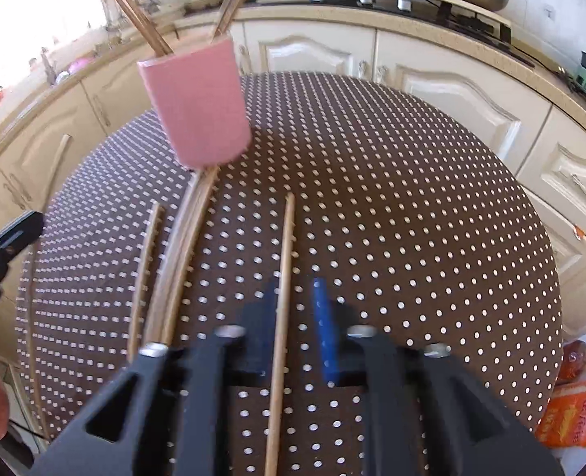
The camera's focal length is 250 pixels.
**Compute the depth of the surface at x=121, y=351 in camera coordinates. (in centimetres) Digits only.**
12.7

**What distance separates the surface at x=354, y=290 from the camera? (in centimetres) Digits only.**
14.5

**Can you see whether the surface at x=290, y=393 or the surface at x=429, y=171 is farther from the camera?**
surface at x=429, y=171

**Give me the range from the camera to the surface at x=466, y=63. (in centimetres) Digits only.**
30.7

